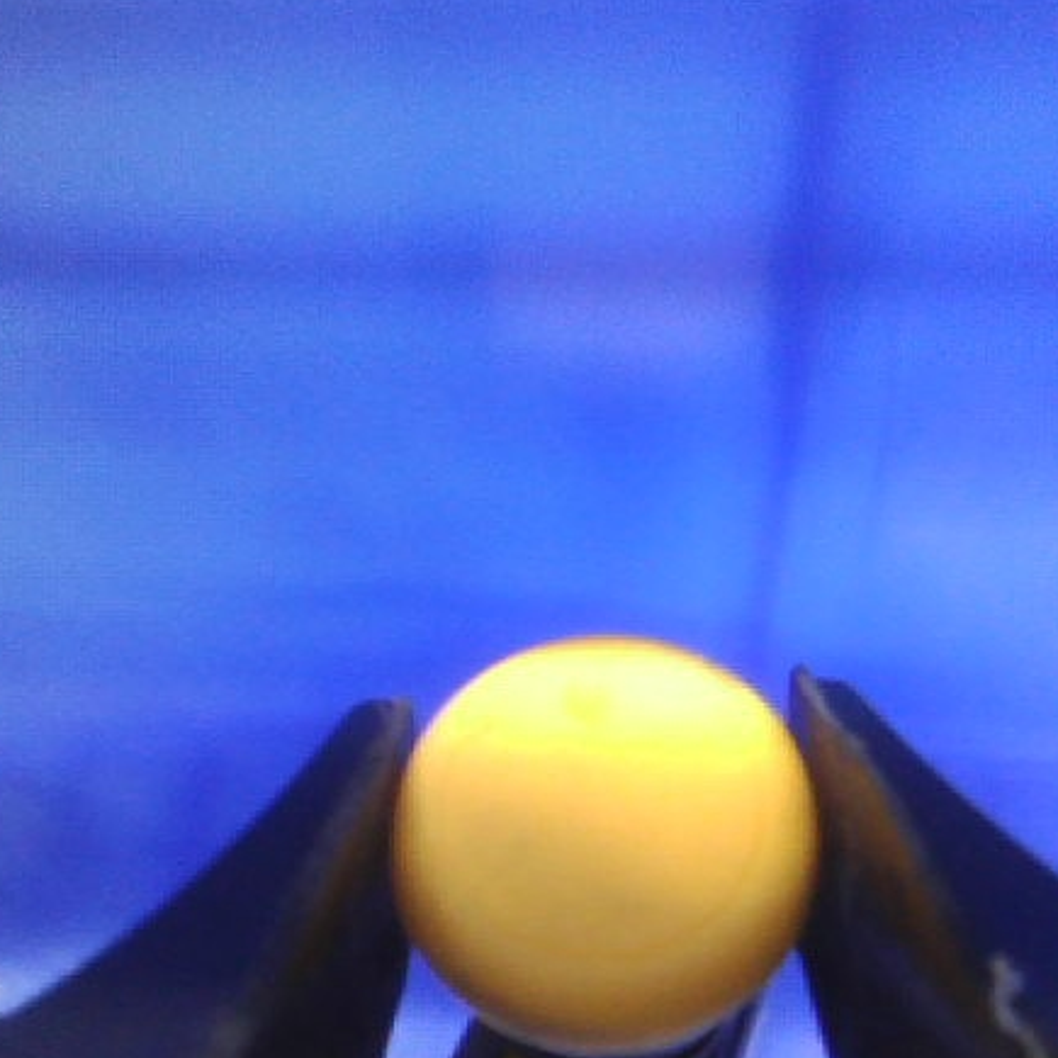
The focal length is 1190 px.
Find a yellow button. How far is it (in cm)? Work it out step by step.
Pixel: (604, 840)
Opposite edges: (395, 846), (815, 846)
Apparent size = 815 − 395 = 420 px
Real size ≈ 3.6 cm
Depth = focal length × real size ÷ apparent size = 1190 × 3.6 ÷ 420 = 10.2 cm
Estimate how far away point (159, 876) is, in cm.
19.8
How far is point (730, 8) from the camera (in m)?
0.084
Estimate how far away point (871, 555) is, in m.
0.148
